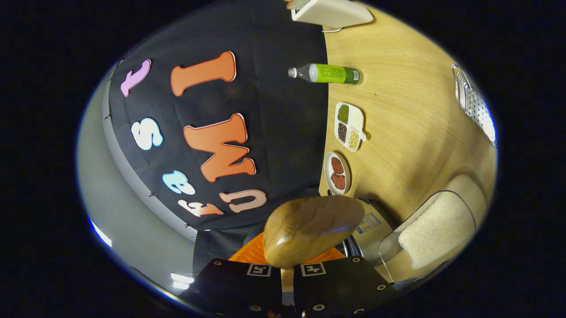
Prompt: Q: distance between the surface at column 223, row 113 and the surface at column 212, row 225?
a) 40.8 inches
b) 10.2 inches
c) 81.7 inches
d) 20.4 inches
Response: a)

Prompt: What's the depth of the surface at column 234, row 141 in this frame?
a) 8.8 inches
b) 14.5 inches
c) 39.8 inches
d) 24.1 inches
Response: d)

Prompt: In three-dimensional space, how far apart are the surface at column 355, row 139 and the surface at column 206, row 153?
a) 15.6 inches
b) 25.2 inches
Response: b)

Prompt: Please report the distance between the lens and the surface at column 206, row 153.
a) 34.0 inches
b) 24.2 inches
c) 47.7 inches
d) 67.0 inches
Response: b)

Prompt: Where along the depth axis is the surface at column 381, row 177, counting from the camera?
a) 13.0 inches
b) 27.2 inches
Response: a)

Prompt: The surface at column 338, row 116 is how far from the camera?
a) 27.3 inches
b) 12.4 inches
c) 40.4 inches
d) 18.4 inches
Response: d)

